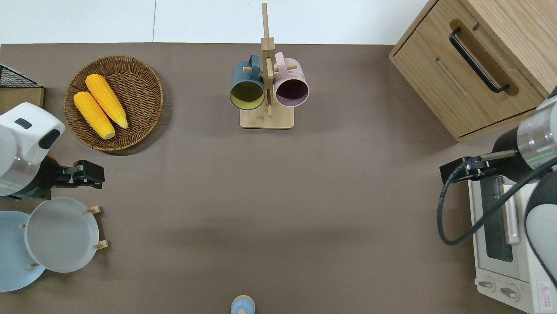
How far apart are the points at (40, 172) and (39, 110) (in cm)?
8.6
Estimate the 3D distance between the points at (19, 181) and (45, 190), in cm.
6.4
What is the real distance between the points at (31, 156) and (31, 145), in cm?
1.4
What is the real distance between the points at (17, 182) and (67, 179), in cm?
10.4
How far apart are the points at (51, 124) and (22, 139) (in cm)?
3.8
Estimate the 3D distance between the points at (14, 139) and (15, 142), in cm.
0.5
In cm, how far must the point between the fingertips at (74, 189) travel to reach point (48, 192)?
4.3
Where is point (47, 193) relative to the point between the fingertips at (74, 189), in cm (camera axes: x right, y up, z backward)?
-4.0, -0.6, 1.5
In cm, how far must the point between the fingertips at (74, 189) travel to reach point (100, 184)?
5.6
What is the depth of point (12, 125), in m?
0.398
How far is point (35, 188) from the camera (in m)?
0.436
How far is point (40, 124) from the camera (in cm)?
40.9
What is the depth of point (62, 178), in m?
0.482
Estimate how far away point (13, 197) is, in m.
0.499
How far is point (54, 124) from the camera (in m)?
0.416
